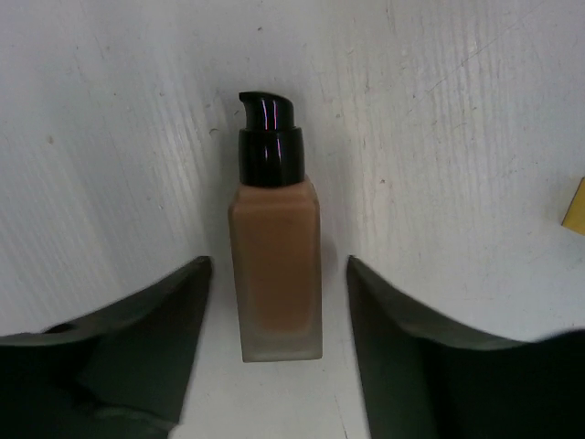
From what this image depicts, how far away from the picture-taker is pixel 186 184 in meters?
0.148

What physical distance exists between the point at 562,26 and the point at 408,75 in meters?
0.058

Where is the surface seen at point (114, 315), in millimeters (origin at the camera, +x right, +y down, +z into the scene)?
(-43, 22, 85)

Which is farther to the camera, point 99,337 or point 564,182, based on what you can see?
point 564,182

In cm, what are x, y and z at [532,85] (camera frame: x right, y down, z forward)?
(9.3, -5.4, 13.7)

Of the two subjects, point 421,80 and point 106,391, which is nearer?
point 106,391

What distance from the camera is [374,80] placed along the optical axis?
13.7cm

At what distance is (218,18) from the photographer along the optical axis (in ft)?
0.424

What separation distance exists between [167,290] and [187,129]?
0.223ft

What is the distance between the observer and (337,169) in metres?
0.147

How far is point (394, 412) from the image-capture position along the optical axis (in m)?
0.068

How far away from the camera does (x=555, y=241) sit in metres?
0.158

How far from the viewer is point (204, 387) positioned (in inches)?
7.14

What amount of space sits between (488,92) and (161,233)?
0.145 m

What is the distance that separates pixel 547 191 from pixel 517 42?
0.062 m

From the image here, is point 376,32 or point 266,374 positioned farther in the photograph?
point 266,374

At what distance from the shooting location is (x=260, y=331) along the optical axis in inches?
5.32
